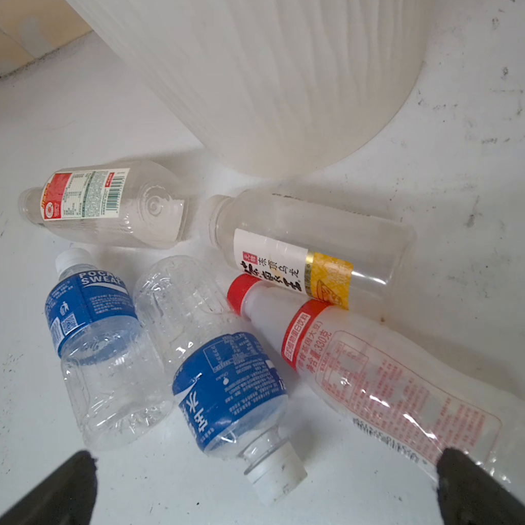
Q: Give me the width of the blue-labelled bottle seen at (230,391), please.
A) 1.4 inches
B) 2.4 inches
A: B
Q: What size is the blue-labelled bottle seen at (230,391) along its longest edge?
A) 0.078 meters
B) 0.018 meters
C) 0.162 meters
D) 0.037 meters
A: C
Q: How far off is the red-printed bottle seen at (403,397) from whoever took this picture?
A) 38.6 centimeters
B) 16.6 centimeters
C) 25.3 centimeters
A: B
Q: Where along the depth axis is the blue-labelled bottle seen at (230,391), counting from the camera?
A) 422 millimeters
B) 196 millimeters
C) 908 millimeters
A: B
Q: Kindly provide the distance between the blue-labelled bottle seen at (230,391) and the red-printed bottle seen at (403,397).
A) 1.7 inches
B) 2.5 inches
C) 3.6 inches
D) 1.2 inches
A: C
